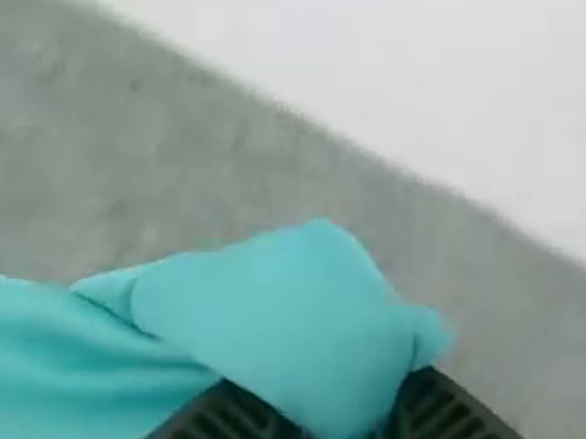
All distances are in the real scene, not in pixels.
Distance (the spot at pixel (90, 95), the spot at pixel (284, 39)) - 0.082 m
3D dist the spot at pixel (294, 26) to the spot at pixel (441, 54) - 0.063 m
camera range to the spot at pixel (54, 144) - 0.297 m
the spot at pixel (576, 93) to the spot at pixel (541, 233) dist - 0.080 m
